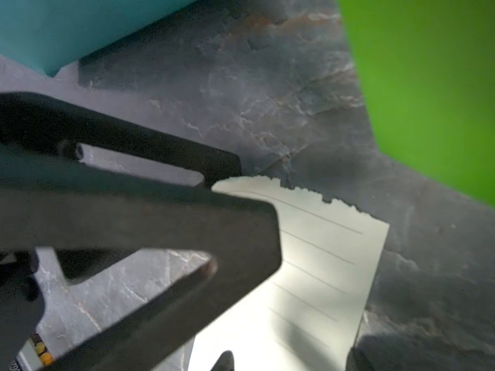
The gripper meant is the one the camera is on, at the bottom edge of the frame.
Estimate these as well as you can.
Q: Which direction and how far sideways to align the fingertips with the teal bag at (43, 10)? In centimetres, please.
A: 11.6 cm left
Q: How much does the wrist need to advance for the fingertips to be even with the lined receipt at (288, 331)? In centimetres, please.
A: 1.7 cm
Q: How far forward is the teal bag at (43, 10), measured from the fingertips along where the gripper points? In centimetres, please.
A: 9.2 cm
